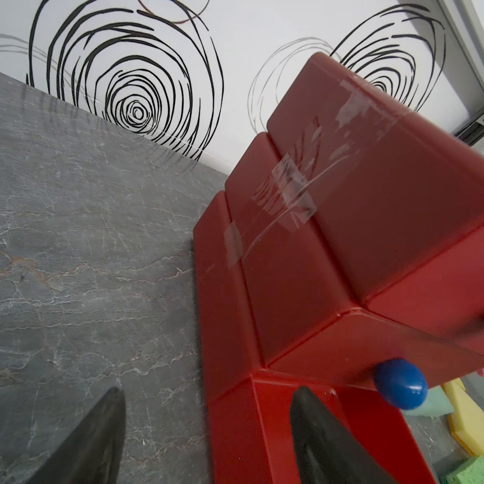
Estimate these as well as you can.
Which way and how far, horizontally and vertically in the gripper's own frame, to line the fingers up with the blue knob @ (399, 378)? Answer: right: 127mm, down: 67mm
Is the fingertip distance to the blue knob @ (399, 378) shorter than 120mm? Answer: no
